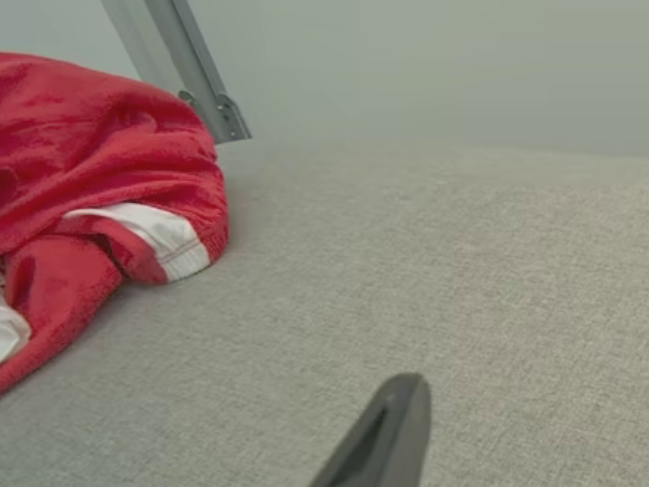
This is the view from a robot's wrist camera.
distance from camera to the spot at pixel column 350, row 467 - 3.5 inches
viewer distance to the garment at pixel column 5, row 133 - 16.3 inches
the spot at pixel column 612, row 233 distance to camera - 12.9 inches
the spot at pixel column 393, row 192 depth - 17.4 inches
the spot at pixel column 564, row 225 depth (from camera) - 13.7 inches
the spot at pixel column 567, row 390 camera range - 9.8 inches
